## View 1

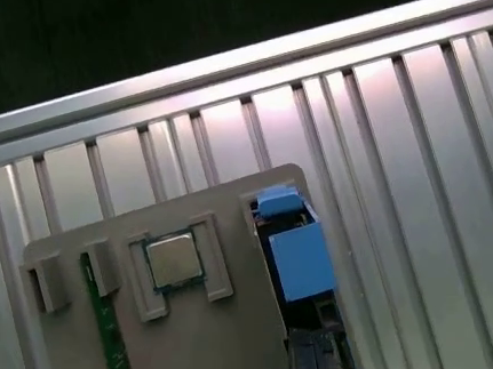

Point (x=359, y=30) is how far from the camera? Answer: 33.0 centimetres
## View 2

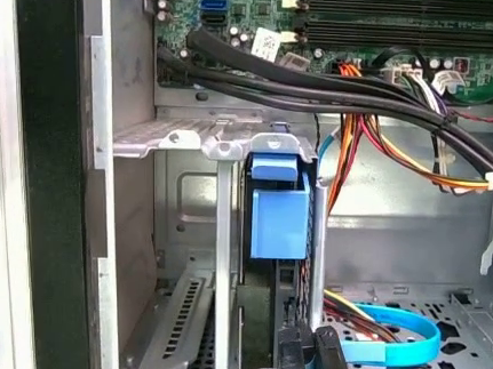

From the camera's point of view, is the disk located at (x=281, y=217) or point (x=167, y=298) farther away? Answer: point (x=167, y=298)
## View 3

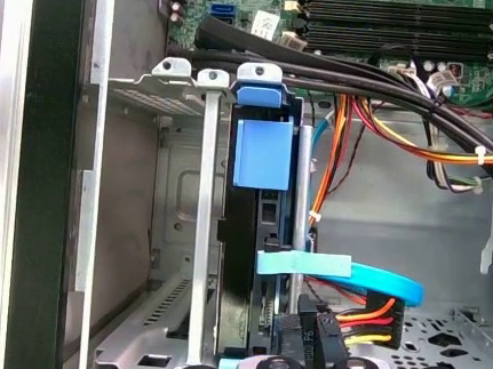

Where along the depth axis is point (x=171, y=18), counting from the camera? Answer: 30.7 centimetres
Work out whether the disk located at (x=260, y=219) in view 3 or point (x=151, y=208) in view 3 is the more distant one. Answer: point (x=151, y=208) in view 3
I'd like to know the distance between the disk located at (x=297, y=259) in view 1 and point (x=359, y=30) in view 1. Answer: 22.4 centimetres
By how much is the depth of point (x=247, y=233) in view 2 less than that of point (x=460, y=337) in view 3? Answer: 10.8 centimetres
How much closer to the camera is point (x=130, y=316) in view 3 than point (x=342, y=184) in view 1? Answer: 8.7 centimetres
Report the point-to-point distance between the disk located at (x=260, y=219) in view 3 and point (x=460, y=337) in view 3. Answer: 18.7 centimetres
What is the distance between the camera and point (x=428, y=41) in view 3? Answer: 29.6 centimetres
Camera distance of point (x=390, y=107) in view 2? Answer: 23.5 centimetres
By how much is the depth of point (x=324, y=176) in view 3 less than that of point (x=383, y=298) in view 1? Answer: 6.0 centimetres
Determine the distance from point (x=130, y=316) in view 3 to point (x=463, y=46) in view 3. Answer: 27.0 centimetres
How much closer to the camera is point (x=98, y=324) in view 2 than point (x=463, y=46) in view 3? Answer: 12.1 centimetres
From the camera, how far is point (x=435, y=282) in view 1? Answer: 32.3 centimetres
